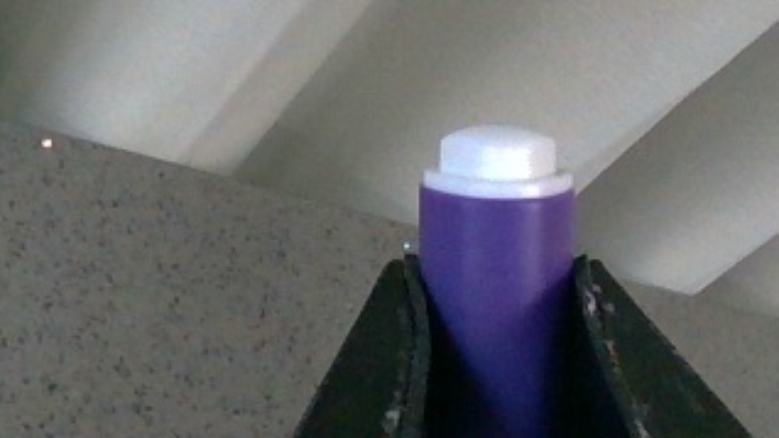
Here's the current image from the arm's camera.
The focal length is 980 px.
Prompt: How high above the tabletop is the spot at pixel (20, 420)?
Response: It's 0.0 inches up.

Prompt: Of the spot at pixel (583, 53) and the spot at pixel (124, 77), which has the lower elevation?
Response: The spot at pixel (124, 77) is lower.

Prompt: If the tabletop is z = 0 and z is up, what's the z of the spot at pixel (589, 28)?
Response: Its height is 4.8 inches.

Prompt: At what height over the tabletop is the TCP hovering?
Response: The drop is 8.0 inches.

